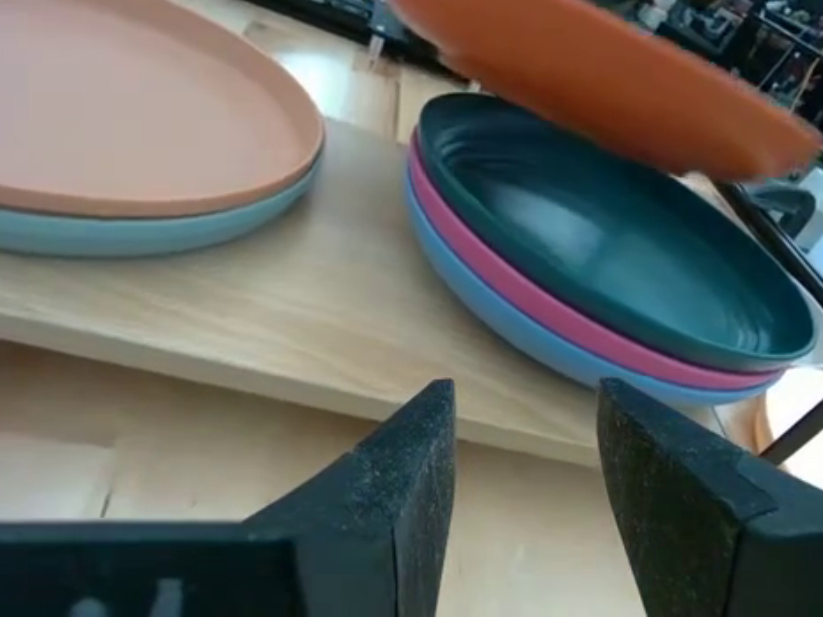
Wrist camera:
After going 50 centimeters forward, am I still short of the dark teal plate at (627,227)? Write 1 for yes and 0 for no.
0
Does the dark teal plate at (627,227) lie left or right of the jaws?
The answer is right.
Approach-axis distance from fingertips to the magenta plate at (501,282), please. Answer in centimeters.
That'd be 8.8 centimeters.
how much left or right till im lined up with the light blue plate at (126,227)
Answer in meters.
0.119 meters left, approximately.
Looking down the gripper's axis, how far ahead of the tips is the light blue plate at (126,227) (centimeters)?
Approx. 7.6 centimeters.
